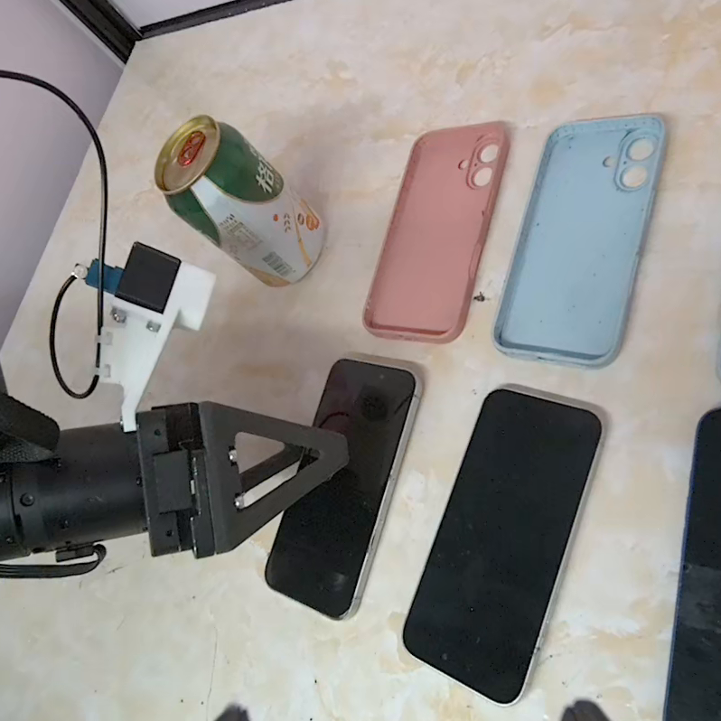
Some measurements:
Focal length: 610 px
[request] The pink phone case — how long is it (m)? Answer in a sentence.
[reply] I'd say 0.155 meters.
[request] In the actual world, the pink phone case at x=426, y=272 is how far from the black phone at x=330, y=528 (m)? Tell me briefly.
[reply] Roughly 0.171 meters.
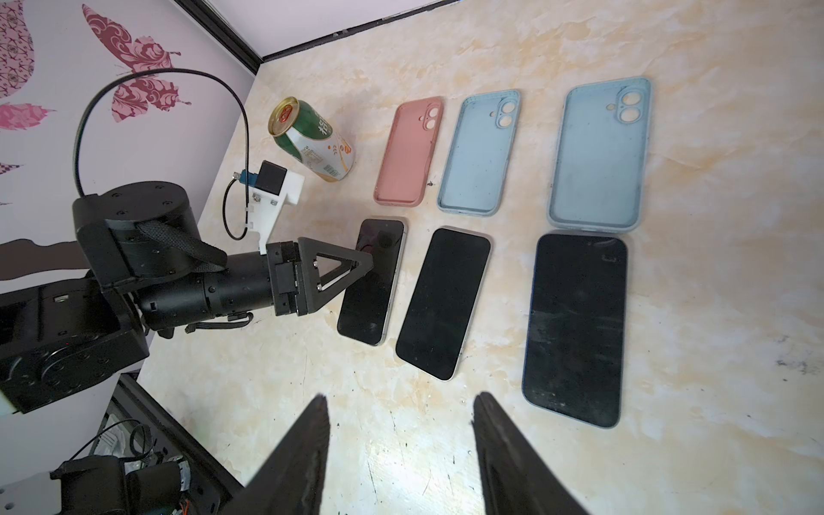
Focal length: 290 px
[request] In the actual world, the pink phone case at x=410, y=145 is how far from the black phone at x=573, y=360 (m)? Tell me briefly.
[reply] Roughly 0.308 meters.
